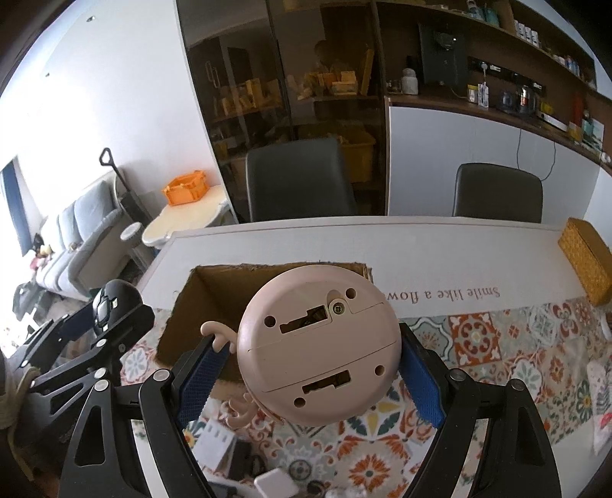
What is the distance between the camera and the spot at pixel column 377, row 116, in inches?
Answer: 35.4 inches
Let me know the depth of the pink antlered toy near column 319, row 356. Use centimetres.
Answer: 8.3 centimetres
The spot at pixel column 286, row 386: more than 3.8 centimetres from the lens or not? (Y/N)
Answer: Y
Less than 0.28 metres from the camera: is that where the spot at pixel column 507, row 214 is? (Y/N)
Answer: N
